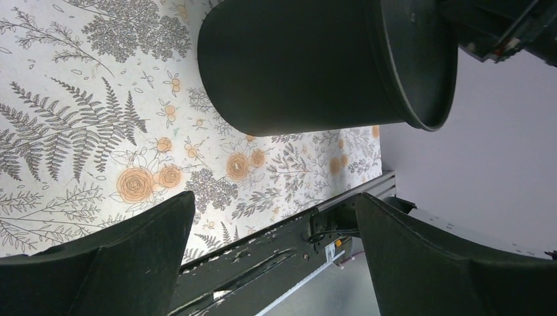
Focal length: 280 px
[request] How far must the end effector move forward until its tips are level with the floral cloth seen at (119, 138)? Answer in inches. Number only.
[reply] 5.3
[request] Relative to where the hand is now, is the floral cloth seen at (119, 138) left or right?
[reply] left
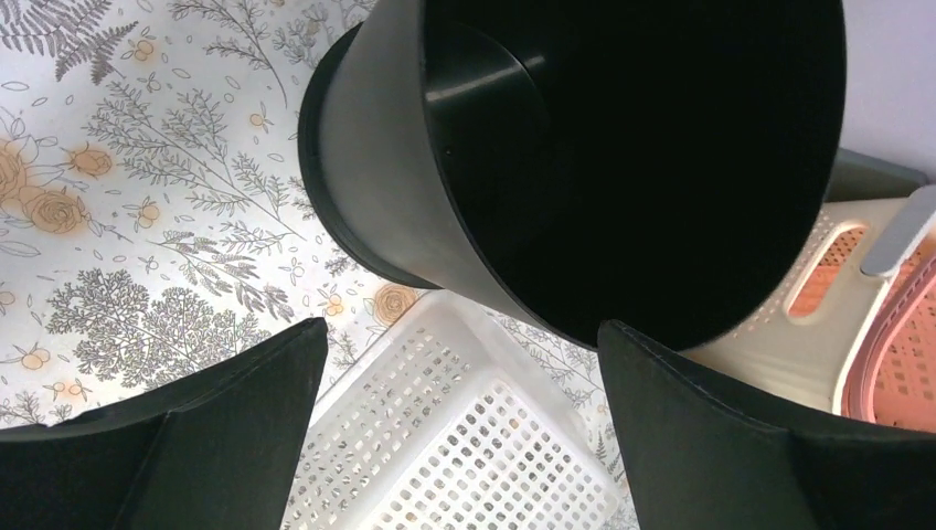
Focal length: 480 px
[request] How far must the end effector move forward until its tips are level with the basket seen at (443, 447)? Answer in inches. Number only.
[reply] 1.4
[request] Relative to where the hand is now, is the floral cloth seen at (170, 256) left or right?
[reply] left
